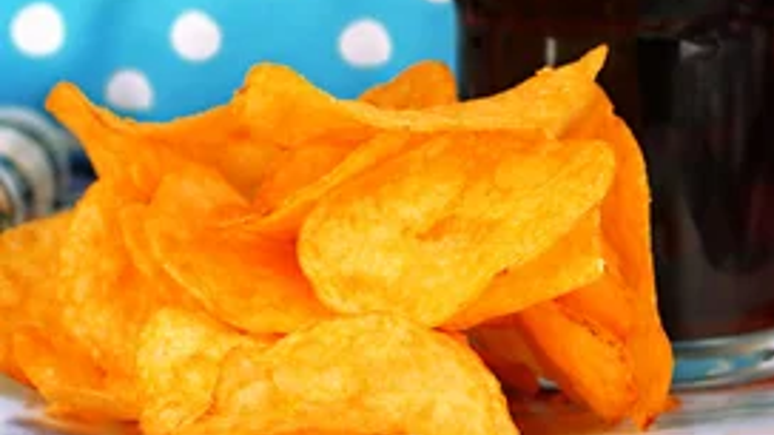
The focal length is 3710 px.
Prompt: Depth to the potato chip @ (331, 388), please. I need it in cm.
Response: About 57.9 cm.

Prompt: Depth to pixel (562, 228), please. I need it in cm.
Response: About 58.5 cm.

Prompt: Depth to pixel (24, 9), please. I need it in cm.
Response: About 74.1 cm.

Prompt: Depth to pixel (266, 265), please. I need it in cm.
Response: About 60.4 cm.

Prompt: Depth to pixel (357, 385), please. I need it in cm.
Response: About 57.9 cm.

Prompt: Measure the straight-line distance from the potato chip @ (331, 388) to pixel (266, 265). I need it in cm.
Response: About 3.3 cm.

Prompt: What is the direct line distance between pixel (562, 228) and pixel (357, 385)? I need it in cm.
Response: About 4.0 cm.

